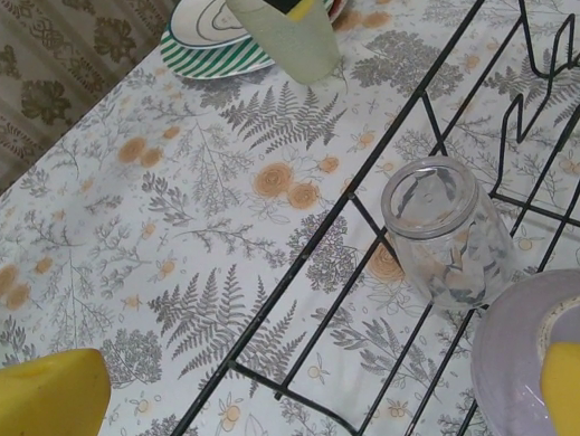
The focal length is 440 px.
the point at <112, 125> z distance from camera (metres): 0.59
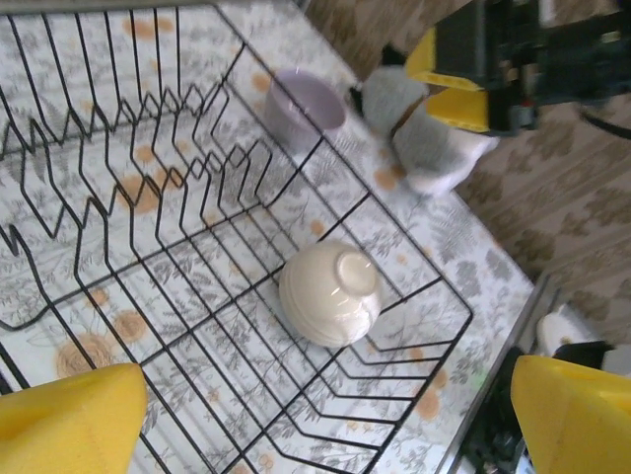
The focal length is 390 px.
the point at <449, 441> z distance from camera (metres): 0.44
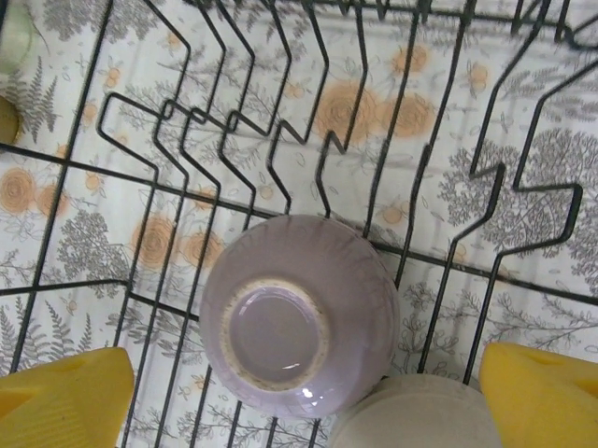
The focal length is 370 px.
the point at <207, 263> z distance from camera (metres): 0.27
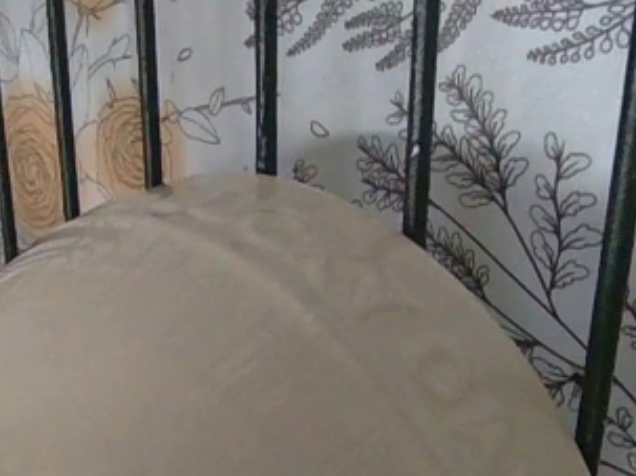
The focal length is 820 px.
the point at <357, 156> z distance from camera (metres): 0.14
